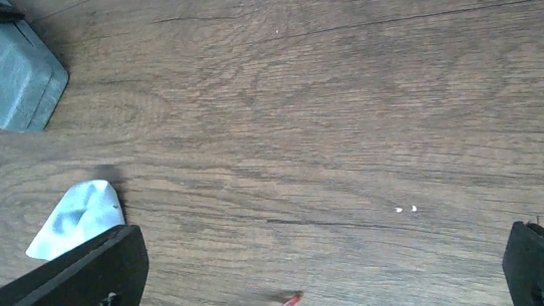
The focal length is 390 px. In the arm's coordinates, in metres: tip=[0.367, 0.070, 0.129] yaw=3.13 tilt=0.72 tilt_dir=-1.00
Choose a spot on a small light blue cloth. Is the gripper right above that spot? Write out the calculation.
Small light blue cloth: pixel (87, 210)
Spot straight below the gripper: (425, 202)
Error right in the picture ≈ -0.238 m
Error up in the picture ≈ -0.015 m
Picture right, in the arm's axes = (cos(yaw), sin(yaw)) = (cos(3.13), sin(3.13)) = (-1.000, 0.012)
Picture up, in the arm's axes = (-sin(yaw), cos(yaw)) = (-0.012, -1.000)
Move = error right × picture right + error up × picture up = -0.238 × (-1.000, 0.012) + (-0.015) × (-0.012, -1.000) = (0.238, 0.012) m
New position = tip + move = (0.367, 0.070) + (0.238, 0.012) = (0.605, 0.082) m
Distance to move = √(0.238² + 0.012²) = 0.238 m
Lined up (within 0.02 m)? 0.238 ≥ 0.02, so no
